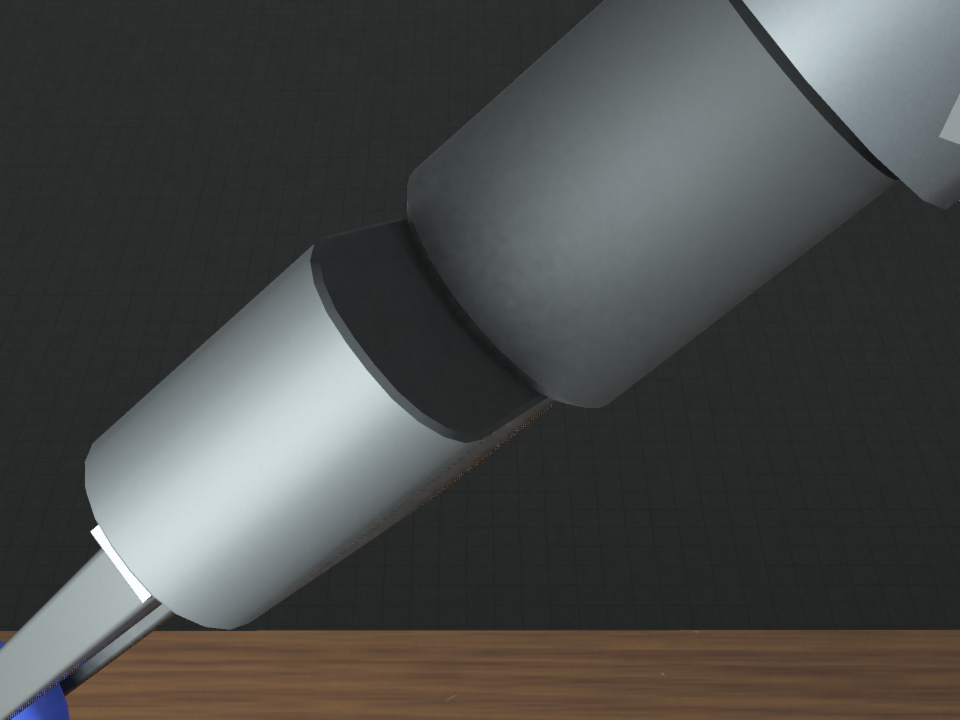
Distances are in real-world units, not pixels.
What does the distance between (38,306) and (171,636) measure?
1871mm

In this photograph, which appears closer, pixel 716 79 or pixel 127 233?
pixel 716 79

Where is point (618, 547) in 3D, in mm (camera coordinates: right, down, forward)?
(188, 255, 2234)

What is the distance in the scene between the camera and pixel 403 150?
120.59 inches

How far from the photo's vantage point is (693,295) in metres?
0.283

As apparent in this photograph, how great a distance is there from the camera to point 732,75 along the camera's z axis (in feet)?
0.861

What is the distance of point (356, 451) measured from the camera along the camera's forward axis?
0.847 feet

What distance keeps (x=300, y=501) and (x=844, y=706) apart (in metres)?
0.654

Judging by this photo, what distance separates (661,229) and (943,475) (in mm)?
2181

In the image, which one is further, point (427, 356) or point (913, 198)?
point (913, 198)

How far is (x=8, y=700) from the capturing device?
0.326m

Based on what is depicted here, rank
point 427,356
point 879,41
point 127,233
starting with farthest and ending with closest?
point 127,233 > point 427,356 > point 879,41

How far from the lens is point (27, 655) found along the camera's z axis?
32.0 centimetres

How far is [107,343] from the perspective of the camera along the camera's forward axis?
2.590 m

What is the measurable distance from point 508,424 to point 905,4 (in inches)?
3.83

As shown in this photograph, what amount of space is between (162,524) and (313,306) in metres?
0.046

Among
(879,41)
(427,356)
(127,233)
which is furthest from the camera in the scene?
(127,233)

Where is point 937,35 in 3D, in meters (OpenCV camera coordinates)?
(0.069, -0.049, 0.246)

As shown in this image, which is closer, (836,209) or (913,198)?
(836,209)

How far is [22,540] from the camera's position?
224.0 cm

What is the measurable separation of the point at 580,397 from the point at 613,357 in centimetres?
1.1

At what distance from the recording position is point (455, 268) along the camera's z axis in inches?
11.23

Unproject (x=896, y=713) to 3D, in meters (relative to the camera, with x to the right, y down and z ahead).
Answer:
(0.217, 0.184, 0.855)
